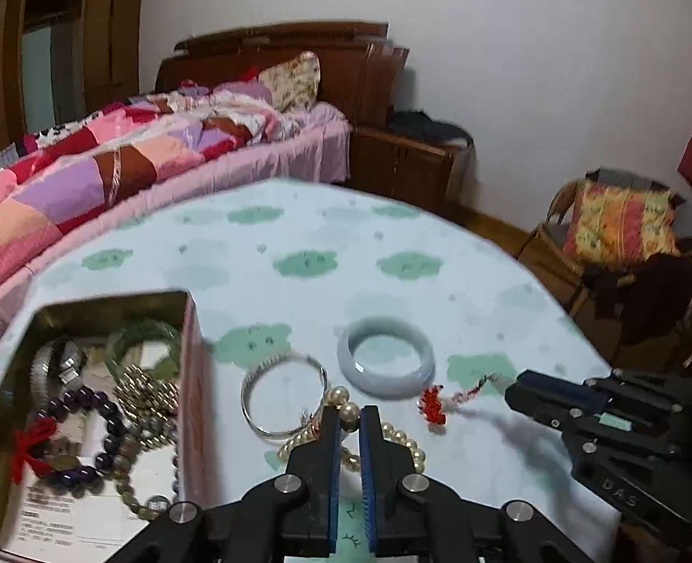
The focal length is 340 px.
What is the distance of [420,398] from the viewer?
229 millimetres

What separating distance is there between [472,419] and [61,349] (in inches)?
12.92

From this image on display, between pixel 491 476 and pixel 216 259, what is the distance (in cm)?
31.7

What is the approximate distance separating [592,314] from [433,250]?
803 mm

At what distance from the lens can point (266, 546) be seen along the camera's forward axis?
0.168 ft

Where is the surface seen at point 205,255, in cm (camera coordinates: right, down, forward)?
(-15.1, -3.1, 34.5)

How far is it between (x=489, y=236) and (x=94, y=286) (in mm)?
1904

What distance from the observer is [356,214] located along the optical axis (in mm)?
437

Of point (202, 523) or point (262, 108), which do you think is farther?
point (262, 108)

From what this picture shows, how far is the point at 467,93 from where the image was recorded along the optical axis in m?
1.56

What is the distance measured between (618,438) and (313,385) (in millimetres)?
197

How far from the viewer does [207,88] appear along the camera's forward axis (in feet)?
6.00

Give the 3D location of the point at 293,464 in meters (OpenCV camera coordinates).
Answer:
(-0.015, 0.051, 0.084)

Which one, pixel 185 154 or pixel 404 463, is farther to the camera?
pixel 185 154

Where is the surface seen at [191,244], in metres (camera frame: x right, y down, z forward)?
(-0.174, -0.046, 0.357)

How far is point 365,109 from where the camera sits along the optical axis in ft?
5.37

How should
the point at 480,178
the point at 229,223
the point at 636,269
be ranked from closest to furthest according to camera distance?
the point at 229,223 < the point at 636,269 < the point at 480,178

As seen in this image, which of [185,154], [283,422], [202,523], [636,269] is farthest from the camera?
[185,154]

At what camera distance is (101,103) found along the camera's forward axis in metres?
2.29

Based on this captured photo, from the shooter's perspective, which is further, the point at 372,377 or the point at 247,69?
the point at 247,69

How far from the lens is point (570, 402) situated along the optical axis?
0.491 ft

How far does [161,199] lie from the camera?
858 millimetres

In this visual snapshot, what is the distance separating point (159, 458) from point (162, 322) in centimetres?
11.0
